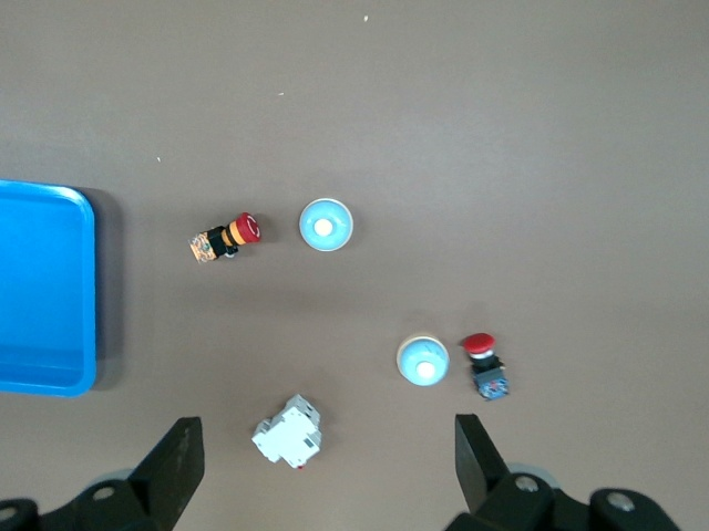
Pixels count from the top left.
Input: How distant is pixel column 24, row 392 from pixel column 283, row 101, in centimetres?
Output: 48.2 centimeters.
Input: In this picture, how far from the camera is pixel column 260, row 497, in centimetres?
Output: 59.0 centimeters.
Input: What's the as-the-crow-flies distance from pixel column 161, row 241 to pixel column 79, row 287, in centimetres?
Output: 12.4 centimeters.
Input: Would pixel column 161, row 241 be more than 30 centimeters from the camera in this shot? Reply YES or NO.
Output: YES.
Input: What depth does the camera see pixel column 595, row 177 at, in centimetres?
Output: 50.9 centimeters.
